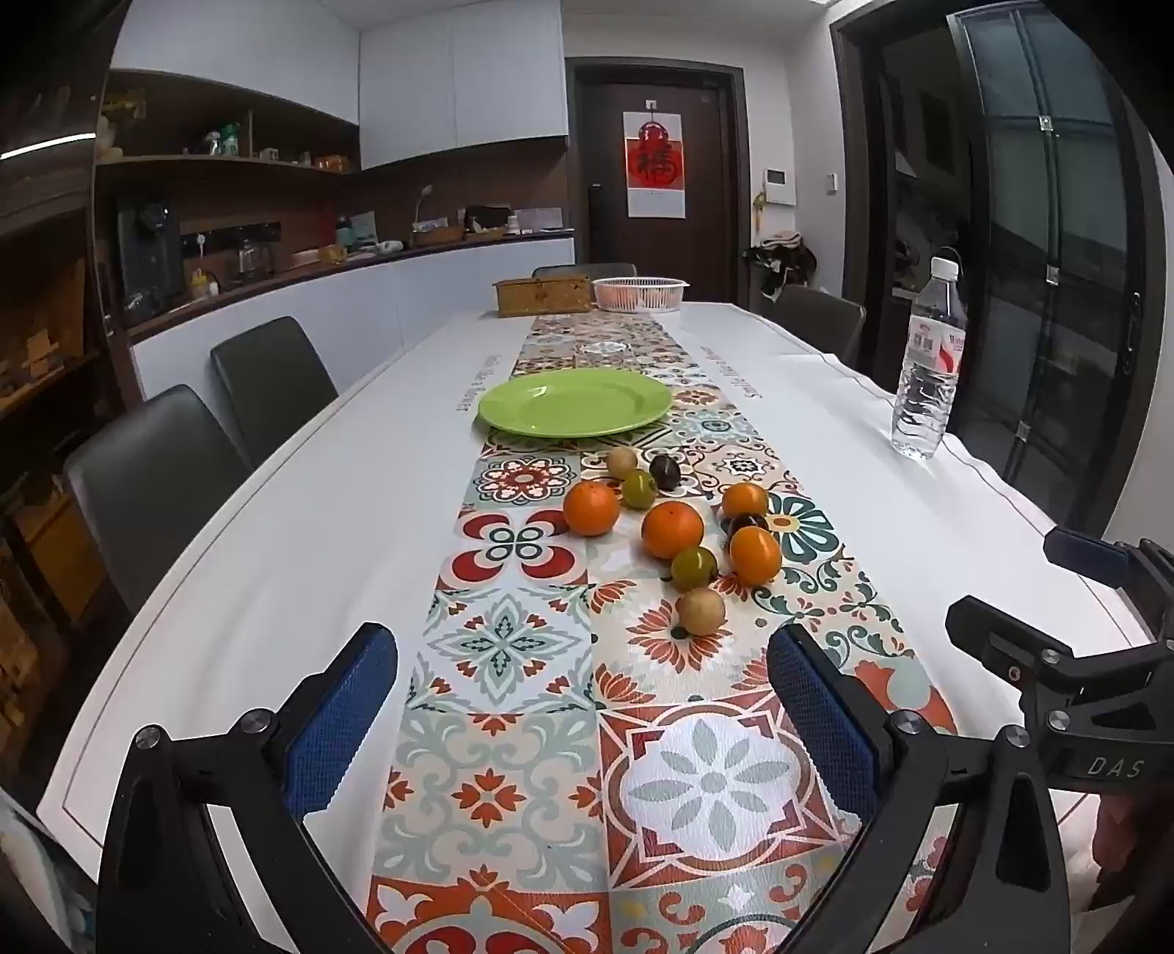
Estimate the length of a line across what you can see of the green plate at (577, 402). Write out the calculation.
Physical size ≈ 21.7 cm
Opposite edges: (480, 403), (670, 403)
Size in the image = 670 - 480 = 190 px
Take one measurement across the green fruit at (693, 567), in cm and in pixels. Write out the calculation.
Physical size ≈ 2.8 cm
Opposite edges: (671, 574), (716, 561)
Size in the image = sqrt((716 - 671)^2 + (574 - 561)^2) = 47 px
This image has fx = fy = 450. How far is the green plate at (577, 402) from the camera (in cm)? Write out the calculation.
Distance = focal length * physical size / size in the image = 450 * 21.7 / 190 = 51.4 cm
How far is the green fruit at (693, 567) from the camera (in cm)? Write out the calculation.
Distance = focal length * physical size / size in the image = 450 * 2.8 / 47 = 26.8 cm
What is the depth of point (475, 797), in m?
0.164
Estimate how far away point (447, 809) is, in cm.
15.8
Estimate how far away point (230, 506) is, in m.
0.381
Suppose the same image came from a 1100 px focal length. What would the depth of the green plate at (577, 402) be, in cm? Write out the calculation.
Distance = focal length * physical size / size in the image = 1100 * 21.7 / 190 = 125.6 cm
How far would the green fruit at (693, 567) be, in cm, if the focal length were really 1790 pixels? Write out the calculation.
Distance = focal length * physical size / size in the image = 1790 * 2.8 / 47 = 106.6 cm
